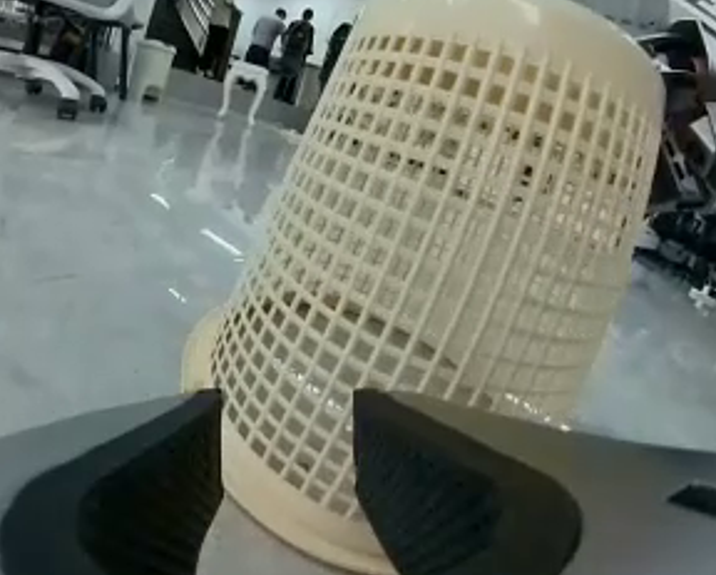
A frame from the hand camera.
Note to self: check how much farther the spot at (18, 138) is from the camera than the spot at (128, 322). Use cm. Estimated 23.1 centimeters.
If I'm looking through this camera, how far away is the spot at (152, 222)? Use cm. 41.2 centimeters from the camera.
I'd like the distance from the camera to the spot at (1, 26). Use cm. It's about 145.1 centimeters away.
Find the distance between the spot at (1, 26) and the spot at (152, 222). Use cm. Close to 292.8 centimeters.
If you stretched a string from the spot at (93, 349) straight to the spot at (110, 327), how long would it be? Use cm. It comes to 2.9 centimeters.
